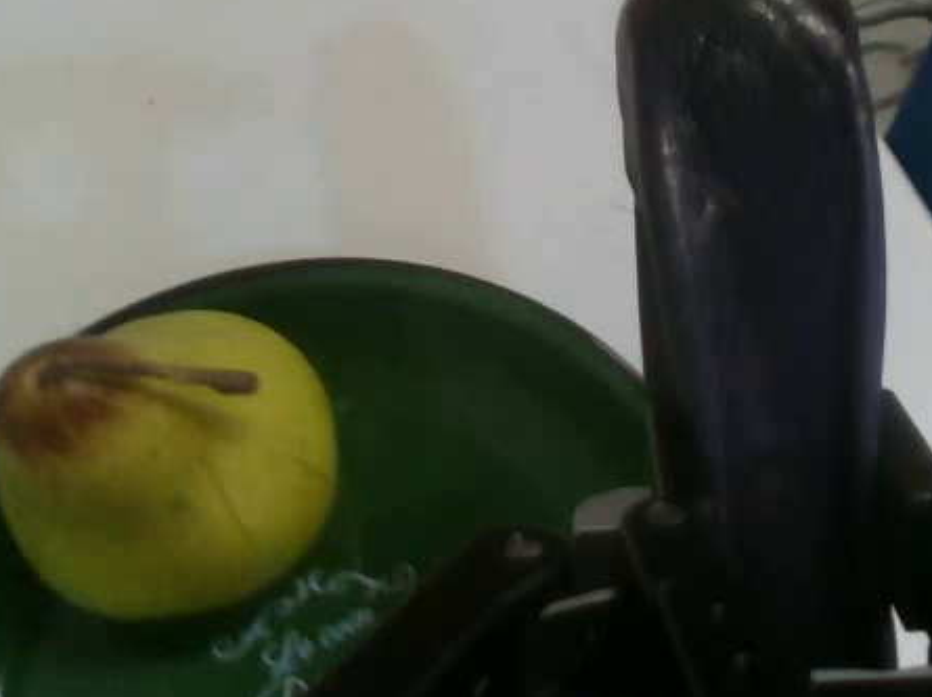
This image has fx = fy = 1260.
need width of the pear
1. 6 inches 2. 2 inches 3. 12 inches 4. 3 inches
4
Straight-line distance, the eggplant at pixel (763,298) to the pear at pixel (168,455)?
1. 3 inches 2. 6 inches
2
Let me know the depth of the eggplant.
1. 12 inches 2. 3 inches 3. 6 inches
3
